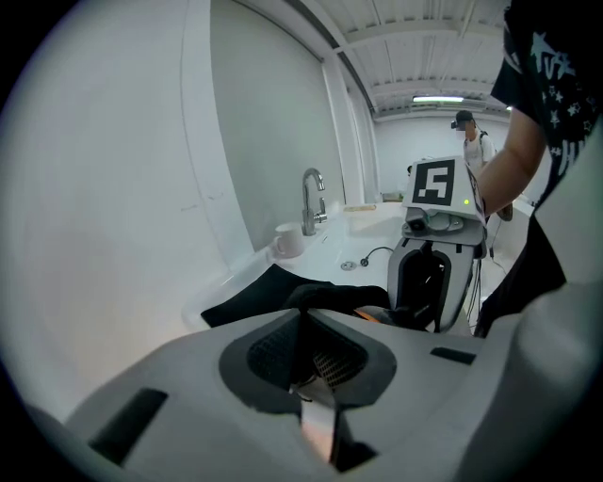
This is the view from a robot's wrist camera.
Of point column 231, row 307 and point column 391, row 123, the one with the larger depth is point column 391, row 123.
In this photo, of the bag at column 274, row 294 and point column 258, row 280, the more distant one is point column 258, row 280.
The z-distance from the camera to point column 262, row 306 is 0.284 m.
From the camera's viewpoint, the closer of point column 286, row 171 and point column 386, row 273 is point column 386, row 273.
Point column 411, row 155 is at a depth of 3.050 m.
